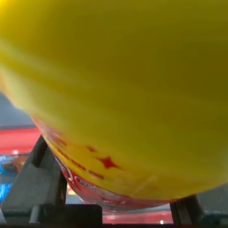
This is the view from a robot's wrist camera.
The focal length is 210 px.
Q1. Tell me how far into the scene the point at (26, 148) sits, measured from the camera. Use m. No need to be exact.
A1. About 0.32 metres

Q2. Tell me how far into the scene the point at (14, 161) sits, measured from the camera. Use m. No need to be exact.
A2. About 0.63 metres

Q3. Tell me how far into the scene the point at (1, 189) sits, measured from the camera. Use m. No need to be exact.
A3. About 0.55 metres

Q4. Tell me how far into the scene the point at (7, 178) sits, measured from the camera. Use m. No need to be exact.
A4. About 0.65 metres

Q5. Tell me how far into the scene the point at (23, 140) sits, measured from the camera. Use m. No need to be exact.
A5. About 0.32 metres

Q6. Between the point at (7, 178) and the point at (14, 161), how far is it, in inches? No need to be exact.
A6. About 3 inches

